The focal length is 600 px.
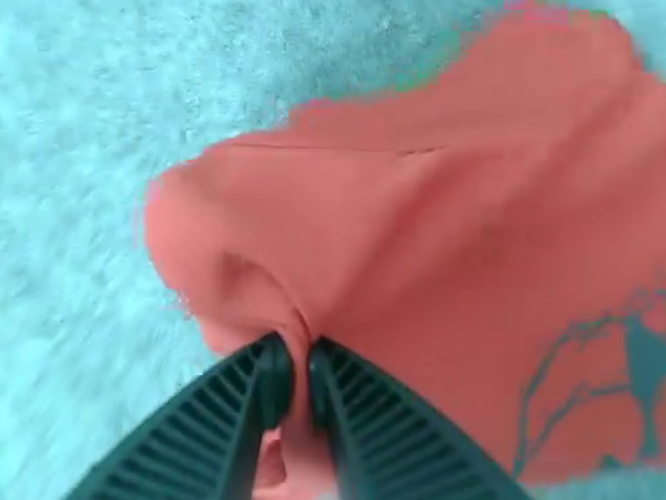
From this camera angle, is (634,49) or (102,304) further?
(102,304)

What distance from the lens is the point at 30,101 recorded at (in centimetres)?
27.8

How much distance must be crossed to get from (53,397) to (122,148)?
118 mm

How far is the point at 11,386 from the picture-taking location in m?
0.28

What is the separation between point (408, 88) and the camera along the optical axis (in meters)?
0.25

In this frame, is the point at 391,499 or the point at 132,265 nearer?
the point at 391,499

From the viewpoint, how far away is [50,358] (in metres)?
0.28

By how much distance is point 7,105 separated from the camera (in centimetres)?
28.0

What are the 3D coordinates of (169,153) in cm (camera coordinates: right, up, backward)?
(-7.2, 4.2, -26.6)

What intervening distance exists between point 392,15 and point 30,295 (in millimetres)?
203

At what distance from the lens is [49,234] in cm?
27.7

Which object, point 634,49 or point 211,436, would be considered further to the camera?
point 634,49

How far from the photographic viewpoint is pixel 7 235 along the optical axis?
280 mm

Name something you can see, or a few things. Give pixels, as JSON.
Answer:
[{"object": "red shirt", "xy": [480, 261]}]

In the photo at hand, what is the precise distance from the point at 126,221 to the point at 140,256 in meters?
0.02

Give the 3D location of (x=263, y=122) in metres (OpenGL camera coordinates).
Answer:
(-0.030, 0.054, -0.259)

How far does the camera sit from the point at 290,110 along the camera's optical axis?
25.6cm
